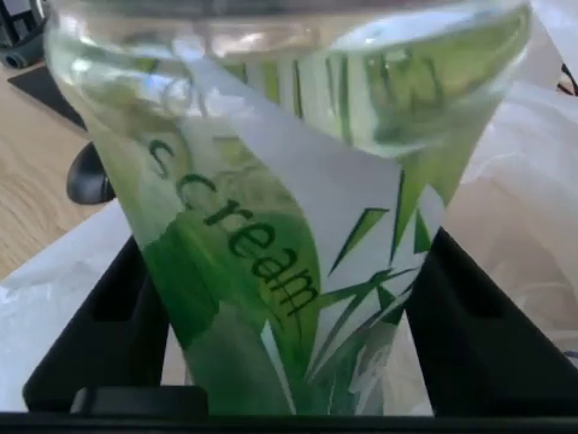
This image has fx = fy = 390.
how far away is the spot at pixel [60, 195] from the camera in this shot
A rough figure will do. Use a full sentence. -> The spot at pixel [60, 195] lies at roughly 32 cm from the camera.
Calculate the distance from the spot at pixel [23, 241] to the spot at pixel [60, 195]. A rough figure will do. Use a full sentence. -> Measured point to point, the spot at pixel [23, 241] and the spot at pixel [60, 195] are 5 cm apart.
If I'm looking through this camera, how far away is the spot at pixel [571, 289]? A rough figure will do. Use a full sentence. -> Looking through the camera, the spot at pixel [571, 289] is about 21 cm away.
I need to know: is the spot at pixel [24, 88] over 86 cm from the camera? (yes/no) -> No.
